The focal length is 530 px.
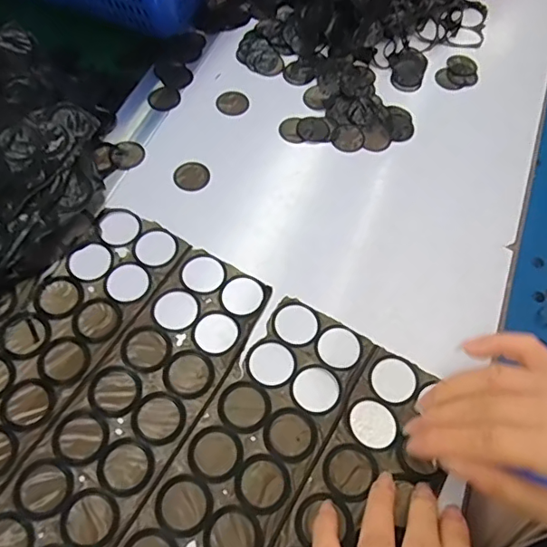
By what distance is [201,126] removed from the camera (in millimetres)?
442

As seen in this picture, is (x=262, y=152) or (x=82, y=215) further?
(x=262, y=152)

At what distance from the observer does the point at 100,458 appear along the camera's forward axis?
12.40 inches

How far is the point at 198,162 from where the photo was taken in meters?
0.422

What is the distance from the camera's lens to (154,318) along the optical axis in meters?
0.358

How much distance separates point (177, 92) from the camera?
18.01 inches

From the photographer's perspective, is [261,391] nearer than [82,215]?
Yes

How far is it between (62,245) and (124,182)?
2.83 inches

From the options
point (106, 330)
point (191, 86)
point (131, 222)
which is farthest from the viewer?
point (191, 86)

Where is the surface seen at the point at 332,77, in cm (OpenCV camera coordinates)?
(5.3, -17.4, 47.0)

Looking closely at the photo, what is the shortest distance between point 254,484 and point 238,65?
13.85 inches

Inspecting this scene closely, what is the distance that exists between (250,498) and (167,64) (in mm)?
368

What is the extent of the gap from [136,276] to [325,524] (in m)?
0.203

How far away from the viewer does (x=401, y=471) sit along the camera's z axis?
1.044 ft

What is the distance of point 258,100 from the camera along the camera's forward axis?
45.7cm

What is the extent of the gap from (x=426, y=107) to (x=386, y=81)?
4.4 centimetres

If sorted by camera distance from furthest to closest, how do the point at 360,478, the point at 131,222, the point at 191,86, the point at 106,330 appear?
the point at 191,86 > the point at 131,222 > the point at 106,330 > the point at 360,478

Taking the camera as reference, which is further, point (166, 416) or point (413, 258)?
point (413, 258)

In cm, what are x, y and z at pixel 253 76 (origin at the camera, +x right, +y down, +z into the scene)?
(-1.8, -17.5, 46.9)

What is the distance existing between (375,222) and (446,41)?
225mm

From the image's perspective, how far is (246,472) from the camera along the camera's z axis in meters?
0.315

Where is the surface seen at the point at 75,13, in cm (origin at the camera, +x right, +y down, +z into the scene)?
(-19.1, -25.2, 51.0)

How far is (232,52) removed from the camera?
18.96 inches
